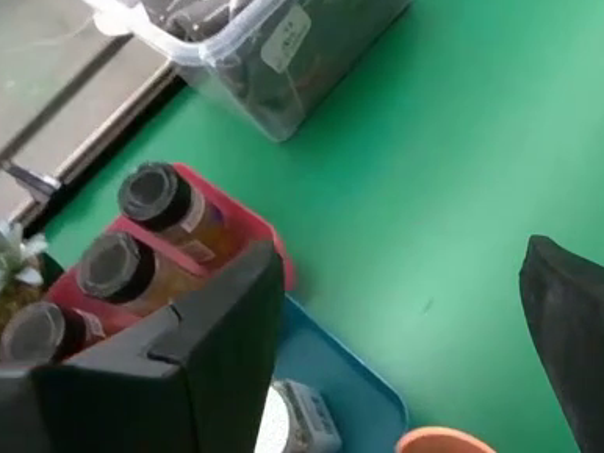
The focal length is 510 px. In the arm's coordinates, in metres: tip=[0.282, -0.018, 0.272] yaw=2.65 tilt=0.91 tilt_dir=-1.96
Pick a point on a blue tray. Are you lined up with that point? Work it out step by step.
Blue tray: at (346, 378)
Where the gripper would land, going straight down: (427, 417)
Gap right in the picture ≈ -0.055 m
Gap up in the picture ≈ 0.026 m
Picture right, in the arm's axes = (cos(yaw), sin(yaw)) = (cos(2.65), sin(2.65)) = (-0.882, 0.472)
Picture up, in the arm's axes = (-sin(yaw), cos(yaw)) = (-0.472, -0.882)
Move = gap right * picture right + gap up * picture up = -0.055 * (-0.882, 0.472) + 0.026 * (-0.472, -0.882) = (0.036, -0.049) m
Goal = tip + move = (0.282, -0.018) + (0.036, -0.049) = (0.318, -0.067) m
Distance to move = sqrt(0.036^2 + (-0.049)^2) = 0.061 m
Lined up (within 0.02 m)? 0.061 >= 0.02, so no
